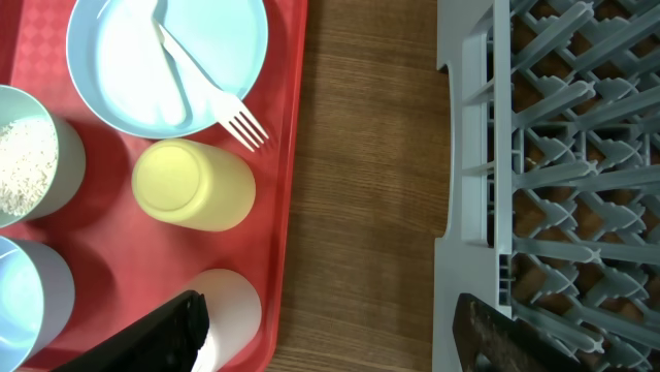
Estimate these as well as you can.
<question>Do we move right or left to line up with the dishwasher rack at <557, 155>? Reply in plain English.</question>
<answer>To line up with the dishwasher rack at <557, 155>, the gripper must shift right.</answer>
<question>Which way is the red tray at <291, 123>, left or right of the gripper jaws? Reply in plain English.</question>
<answer>Relative to my fingers, the red tray at <291, 123> is on my left.</answer>
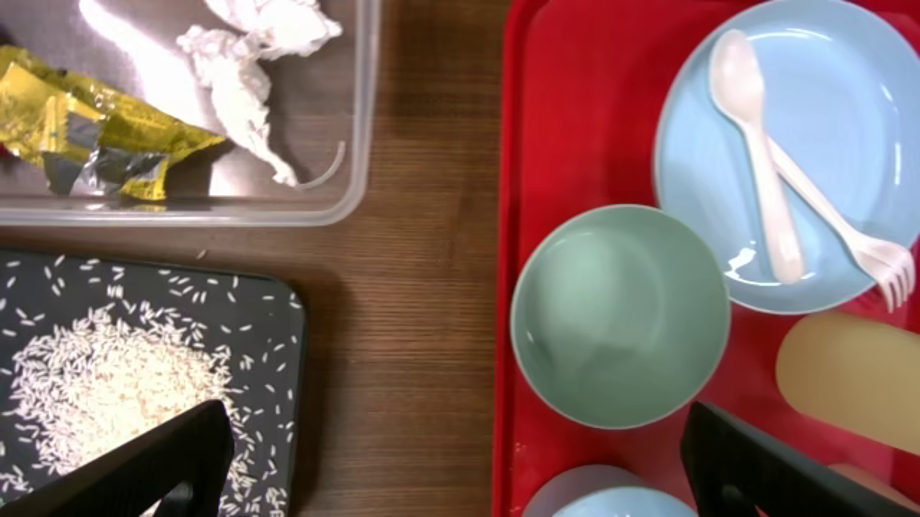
<question>Do we move right or left to line up with the tissue at <253, 42>? Reply in plain English.</question>
<answer>To line up with the tissue at <253, 42>, the gripper must shift left.</answer>
<question>Which way is the yellow wrapper at <86, 129>, left or right of the gripper jaws? Reply in plain English.</question>
<answer>Relative to my fingers, the yellow wrapper at <86, 129> is on my left.</answer>
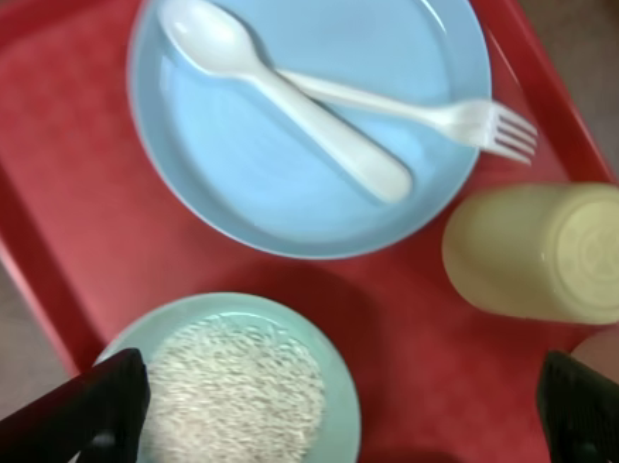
<question>Do we move right or left to line up with the plate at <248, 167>? Reply in plain English.</question>
<answer>To line up with the plate, the gripper must shift left.</answer>
<question>Which way is the rice grains, left or right of the gripper jaws? Reply in plain English.</question>
<answer>Relative to my fingers, the rice grains are on my left.</answer>
